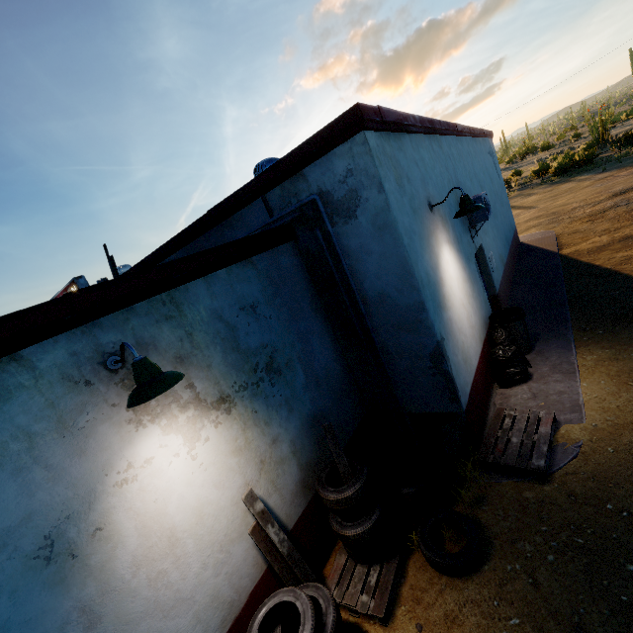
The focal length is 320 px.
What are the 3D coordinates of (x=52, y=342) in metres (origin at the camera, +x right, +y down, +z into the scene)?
(-2.06, 0.20, 2.47)

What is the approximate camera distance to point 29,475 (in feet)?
7.34

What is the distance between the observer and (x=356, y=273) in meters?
4.57

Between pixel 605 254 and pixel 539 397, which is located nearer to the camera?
pixel 539 397

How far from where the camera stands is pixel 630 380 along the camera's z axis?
494cm

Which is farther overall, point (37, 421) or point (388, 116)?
point (388, 116)

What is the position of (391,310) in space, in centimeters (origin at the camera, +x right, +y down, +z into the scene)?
(107, -9, 452)

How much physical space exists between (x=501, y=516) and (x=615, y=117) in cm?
9107

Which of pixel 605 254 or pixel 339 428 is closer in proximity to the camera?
pixel 339 428

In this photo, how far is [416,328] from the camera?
174 inches

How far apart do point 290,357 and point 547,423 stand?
3.87 meters

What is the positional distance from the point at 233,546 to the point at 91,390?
2.14 m

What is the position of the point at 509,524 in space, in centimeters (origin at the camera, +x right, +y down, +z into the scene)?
(225, 242, 368)

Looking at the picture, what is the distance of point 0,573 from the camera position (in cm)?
205

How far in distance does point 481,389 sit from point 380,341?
2157 millimetres

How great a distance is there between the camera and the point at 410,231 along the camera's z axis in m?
4.31

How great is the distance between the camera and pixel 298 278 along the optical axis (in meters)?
4.81

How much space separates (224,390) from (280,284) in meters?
1.69

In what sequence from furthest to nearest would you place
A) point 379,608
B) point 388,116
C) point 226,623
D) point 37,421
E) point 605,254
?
point 605,254 > point 388,116 > point 379,608 > point 226,623 > point 37,421

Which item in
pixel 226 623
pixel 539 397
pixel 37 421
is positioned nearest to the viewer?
pixel 37 421

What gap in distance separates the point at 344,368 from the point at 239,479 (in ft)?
7.95

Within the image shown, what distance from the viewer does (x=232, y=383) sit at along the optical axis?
3619 millimetres

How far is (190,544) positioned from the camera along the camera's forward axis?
2959mm
